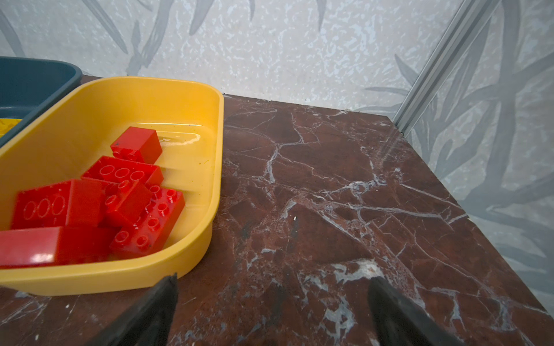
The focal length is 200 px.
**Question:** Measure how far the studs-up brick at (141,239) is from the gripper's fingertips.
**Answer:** roughly 12.3 centimeters

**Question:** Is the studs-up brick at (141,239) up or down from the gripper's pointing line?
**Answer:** down

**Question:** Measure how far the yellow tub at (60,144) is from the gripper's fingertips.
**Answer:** roughly 23.9 centimeters

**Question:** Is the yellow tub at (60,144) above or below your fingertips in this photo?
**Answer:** above

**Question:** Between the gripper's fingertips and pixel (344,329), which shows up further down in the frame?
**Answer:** pixel (344,329)

